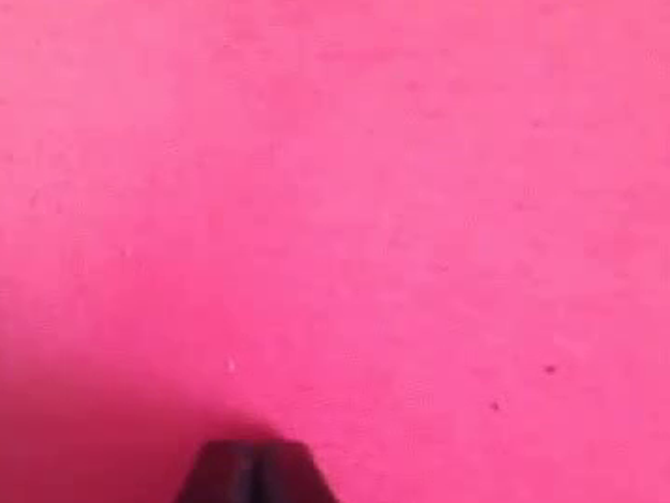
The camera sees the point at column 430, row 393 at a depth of 11.6 centimeters.
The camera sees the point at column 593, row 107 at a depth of 11.0 centimeters.
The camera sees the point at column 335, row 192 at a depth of 11.1 centimeters.
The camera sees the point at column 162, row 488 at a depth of 11.7 centimeters.
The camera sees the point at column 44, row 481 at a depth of 11.7 centimeters.
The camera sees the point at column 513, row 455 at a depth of 11.8 centimeters.
